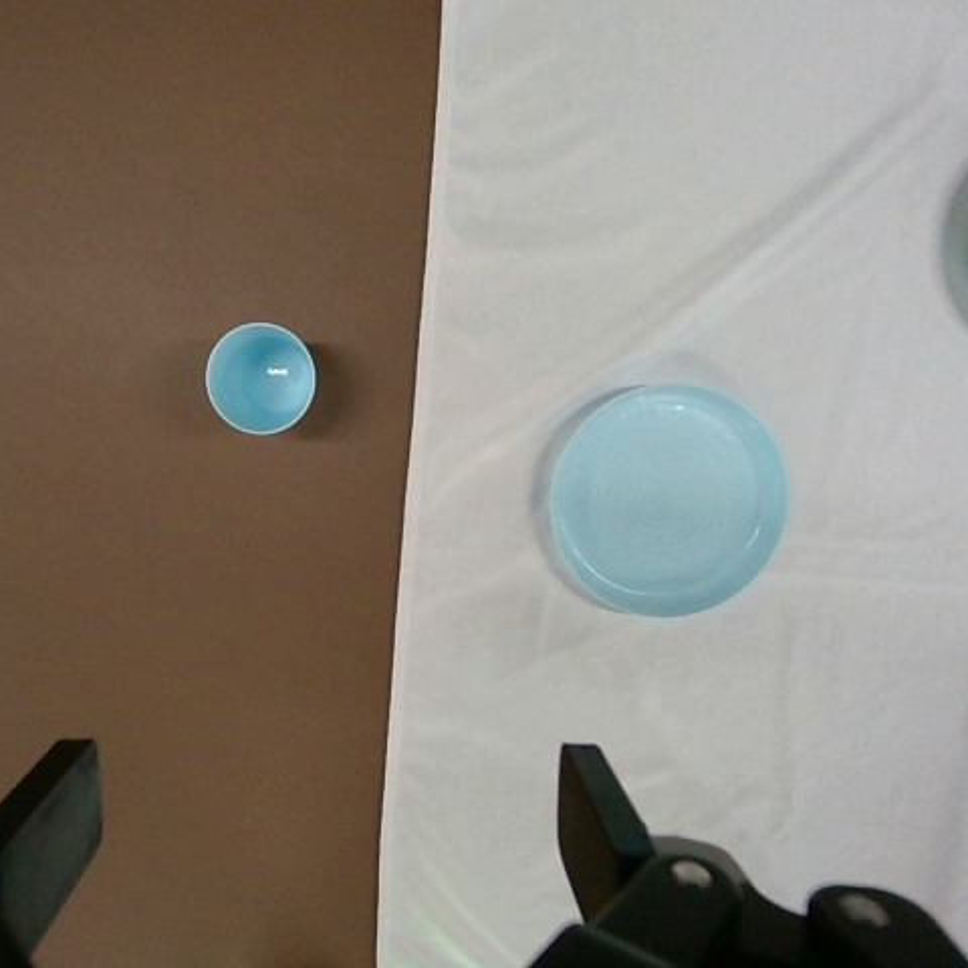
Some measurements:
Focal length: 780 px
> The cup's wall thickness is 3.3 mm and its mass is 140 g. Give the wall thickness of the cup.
3.3 mm
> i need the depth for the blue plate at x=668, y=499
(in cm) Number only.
61.6
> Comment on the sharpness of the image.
Slightly soft and grainy
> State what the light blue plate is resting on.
The light blue plate is on a white cloth.
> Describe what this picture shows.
A view from above shows a small blue cup on a brown surface and a light blue plate on a white cloth, with dark gripper fingers at the bottom and part of another object at the right edge.
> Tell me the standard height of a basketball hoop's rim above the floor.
10 feet (about 3.05 m)
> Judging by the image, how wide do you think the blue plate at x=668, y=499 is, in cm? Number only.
18.8
